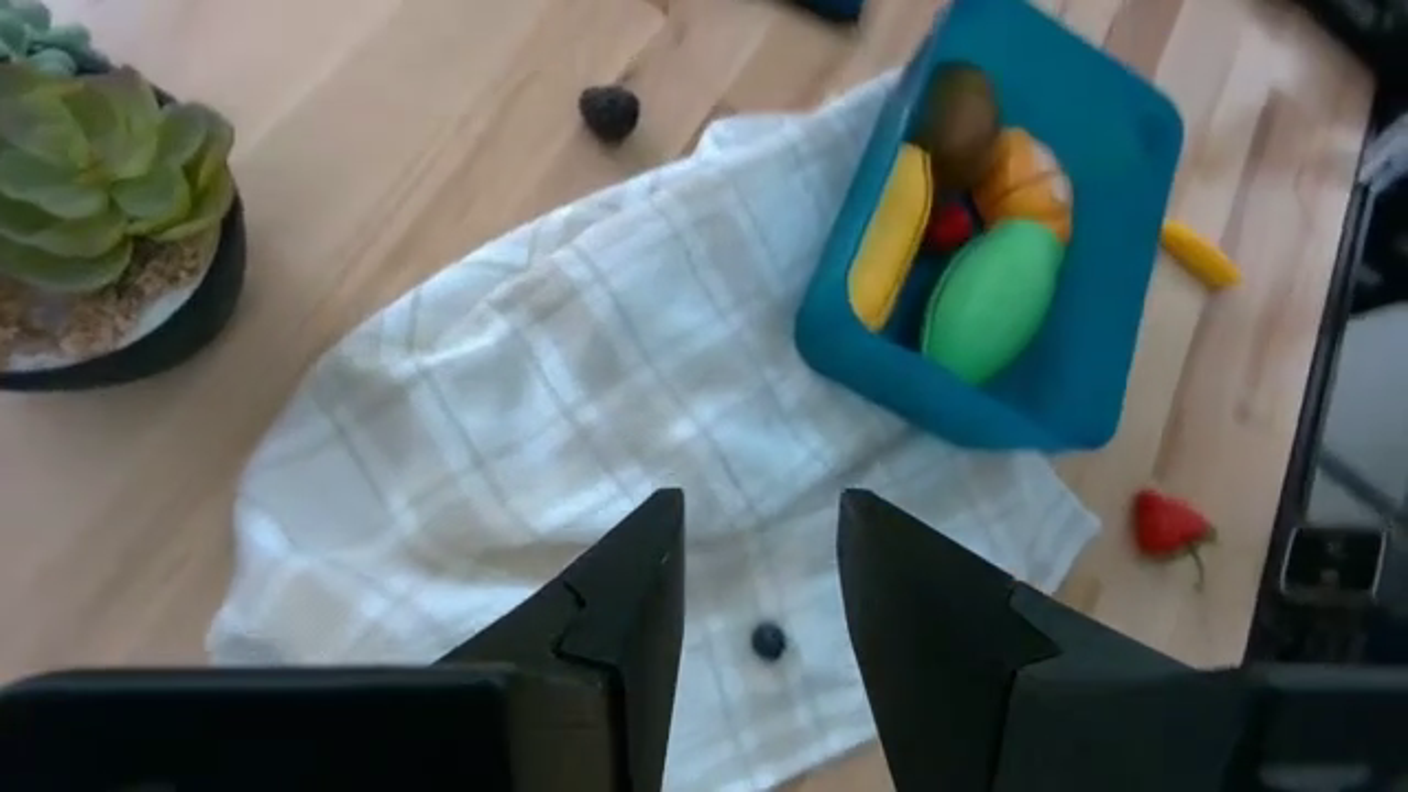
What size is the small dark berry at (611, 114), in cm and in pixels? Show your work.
Physical size: about 2.6 cm
Edges: (581, 114), (639, 114)
Size in pixels = 639 - 581 = 58 px
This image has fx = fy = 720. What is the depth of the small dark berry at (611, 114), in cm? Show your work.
Depth = focal length * physical size / size in pixels = 720 * 2.6 / 58 = 32.3 cm
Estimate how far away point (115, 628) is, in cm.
22.9
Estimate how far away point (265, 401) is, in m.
0.258
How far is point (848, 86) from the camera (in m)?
0.384
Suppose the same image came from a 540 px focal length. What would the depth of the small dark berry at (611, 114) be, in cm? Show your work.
Depth = focal length * physical size / size in pixels = 540 * 2.6 / 58 = 24.2 cm
